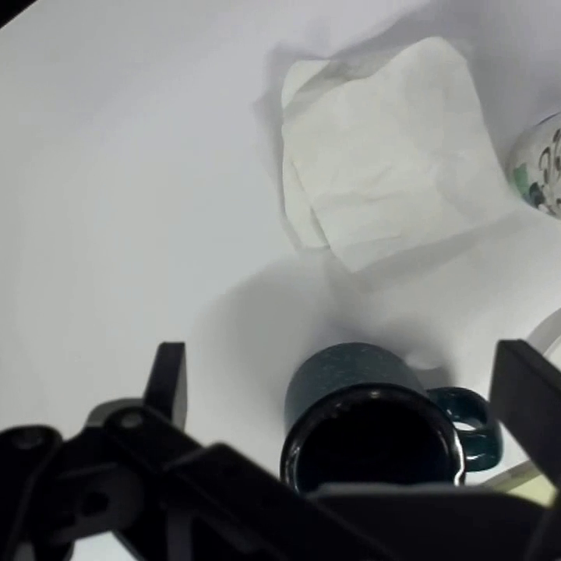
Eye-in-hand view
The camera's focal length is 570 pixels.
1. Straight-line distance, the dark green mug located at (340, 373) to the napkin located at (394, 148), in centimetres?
14.6
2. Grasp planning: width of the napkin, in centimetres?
12.5
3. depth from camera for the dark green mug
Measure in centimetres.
33.8
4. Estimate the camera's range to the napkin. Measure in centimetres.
36.1
